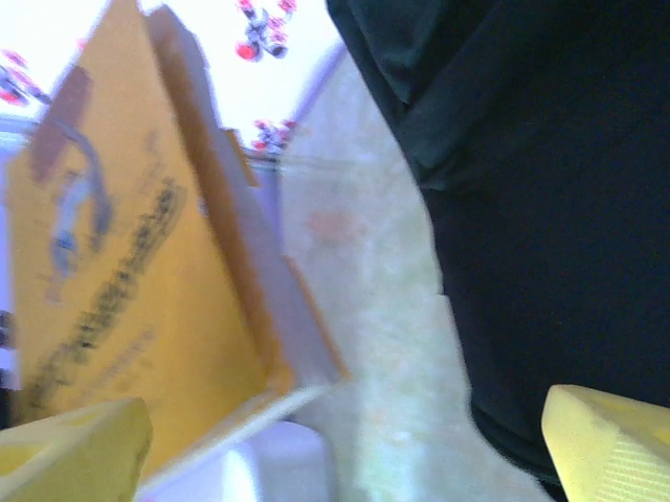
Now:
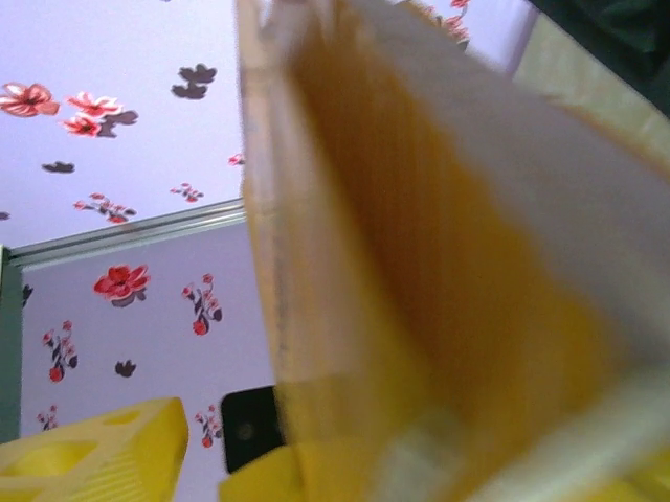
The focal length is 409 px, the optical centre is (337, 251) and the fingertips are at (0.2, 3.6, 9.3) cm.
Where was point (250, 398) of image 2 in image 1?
out of view
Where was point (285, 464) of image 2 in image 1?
out of view
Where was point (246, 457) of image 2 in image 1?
out of view
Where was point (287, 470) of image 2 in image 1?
out of view
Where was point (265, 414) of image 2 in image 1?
out of view
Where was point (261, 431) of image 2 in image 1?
out of view
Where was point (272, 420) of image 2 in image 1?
out of view
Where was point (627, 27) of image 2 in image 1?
[396, 78]
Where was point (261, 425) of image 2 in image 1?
out of view
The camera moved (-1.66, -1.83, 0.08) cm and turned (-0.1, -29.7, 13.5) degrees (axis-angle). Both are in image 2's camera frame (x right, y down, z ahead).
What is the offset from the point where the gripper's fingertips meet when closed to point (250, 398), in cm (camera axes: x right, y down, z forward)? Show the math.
In image 1: out of view, so can't triangulate
Estimated depth ≈ 21.4 cm
Right of the camera = (x - centre x) · depth / focal length = (250 - 337) · 21.4 / 409 = -4.6 cm
Down from the camera = (y - centre y) · depth / focal length = (398 - 251) · 21.4 / 409 = 7.7 cm
Offset = (right, down, depth) - fingertips = (-4.6, 7.7, 21.4) - (0.2, 3.6, 9.3) = (-4.8, 4.1, 12.1) cm
Would the fingertips close on that exact spot? no
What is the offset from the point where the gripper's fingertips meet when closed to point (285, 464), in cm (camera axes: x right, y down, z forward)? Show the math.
In image 1: out of view, so can't triangulate
Estimated depth ≈ 12.0 cm
Right of the camera = (x - centre x) · depth / focal length = (285 - 337) · 12.0 / 409 = -1.5 cm
Down from the camera = (y - centre y) · depth / focal length = (464 - 251) · 12.0 / 409 = 6.2 cm
Offset = (right, down, depth) - fingertips = (-1.5, 6.2, 12.0) - (0.2, 3.6, 9.3) = (-1.7, 2.6, 2.7) cm
Would the fingertips close on that exact spot? no
